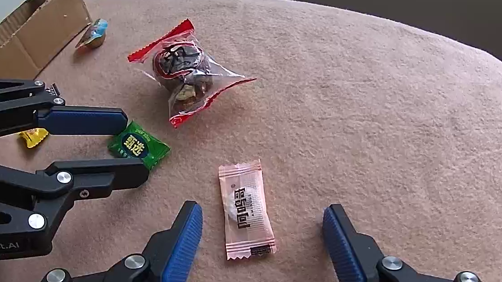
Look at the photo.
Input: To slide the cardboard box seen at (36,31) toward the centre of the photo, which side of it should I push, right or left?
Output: Left
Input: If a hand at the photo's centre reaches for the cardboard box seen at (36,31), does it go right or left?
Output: Left
